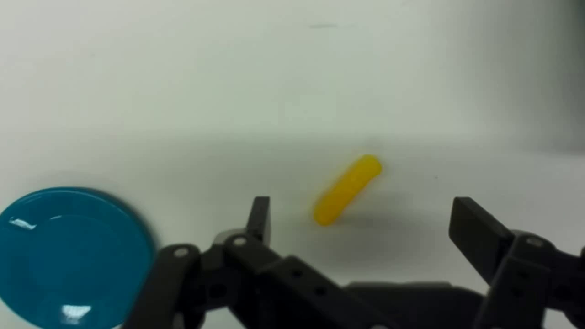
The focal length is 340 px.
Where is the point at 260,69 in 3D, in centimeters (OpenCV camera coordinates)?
(-1.9, -5.4, 18.7)

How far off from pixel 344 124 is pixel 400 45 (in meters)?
0.05

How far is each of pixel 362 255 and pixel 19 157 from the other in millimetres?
217

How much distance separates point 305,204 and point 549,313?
209 millimetres

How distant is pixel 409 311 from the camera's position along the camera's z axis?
86 mm

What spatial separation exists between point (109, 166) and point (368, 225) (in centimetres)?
16.3

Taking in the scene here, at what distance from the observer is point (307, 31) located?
183mm

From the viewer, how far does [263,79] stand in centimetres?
18.9

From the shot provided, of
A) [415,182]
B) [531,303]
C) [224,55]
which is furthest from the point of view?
[415,182]

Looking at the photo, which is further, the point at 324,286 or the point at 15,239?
the point at 15,239

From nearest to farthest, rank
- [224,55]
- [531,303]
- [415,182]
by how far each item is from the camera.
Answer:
[531,303] < [224,55] < [415,182]

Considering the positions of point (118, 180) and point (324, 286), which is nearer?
point (324, 286)

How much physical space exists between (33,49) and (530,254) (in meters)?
0.24

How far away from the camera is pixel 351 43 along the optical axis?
186 mm

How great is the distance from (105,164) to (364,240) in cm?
16.8

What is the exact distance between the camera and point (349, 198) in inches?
7.97

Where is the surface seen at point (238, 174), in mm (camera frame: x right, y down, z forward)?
(-34, 6, 204)

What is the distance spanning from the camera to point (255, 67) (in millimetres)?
187

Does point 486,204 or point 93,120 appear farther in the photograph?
point 486,204

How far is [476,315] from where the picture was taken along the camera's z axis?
0.08 meters

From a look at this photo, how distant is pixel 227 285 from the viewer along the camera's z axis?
0.379 feet

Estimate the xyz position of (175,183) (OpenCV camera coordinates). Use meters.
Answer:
(-0.072, 0.011, 0.204)

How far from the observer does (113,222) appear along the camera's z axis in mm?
203
